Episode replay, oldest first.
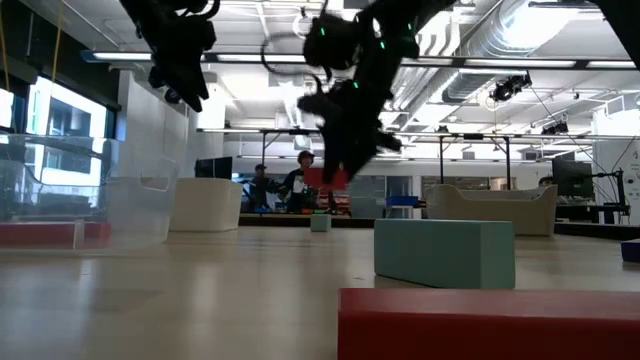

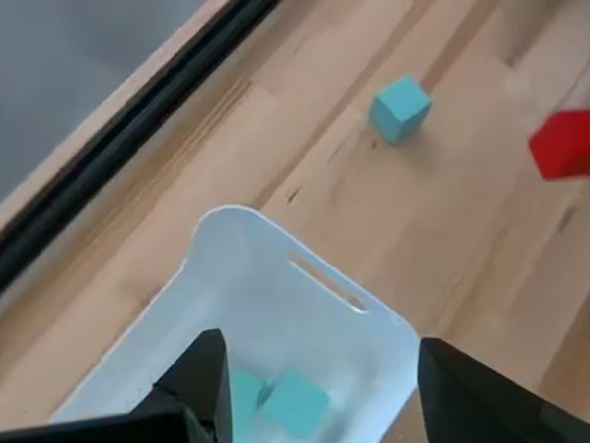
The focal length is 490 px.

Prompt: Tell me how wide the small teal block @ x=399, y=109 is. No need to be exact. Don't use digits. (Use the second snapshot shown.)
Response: four centimetres

